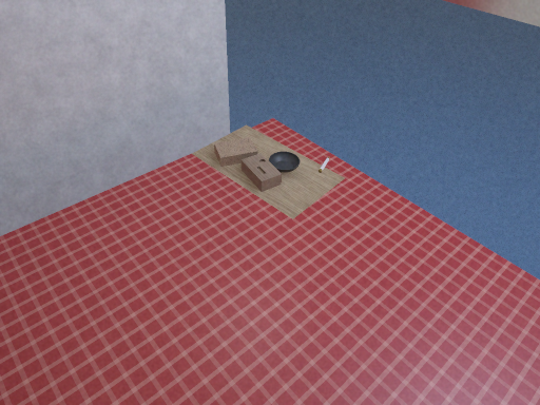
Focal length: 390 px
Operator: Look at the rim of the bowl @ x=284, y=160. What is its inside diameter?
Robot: 89 mm
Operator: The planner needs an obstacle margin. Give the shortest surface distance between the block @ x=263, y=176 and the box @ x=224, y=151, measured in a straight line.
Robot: 19 mm
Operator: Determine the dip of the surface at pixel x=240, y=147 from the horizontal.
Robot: 0 deg
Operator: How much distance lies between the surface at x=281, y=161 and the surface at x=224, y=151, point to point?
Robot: 177 mm
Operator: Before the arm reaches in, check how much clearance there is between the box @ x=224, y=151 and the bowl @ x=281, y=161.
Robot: 41 mm
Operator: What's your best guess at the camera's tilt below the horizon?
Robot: 42 deg
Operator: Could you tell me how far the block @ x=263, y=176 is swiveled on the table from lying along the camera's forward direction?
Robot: 34 deg
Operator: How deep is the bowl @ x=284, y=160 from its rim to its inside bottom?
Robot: 21 mm
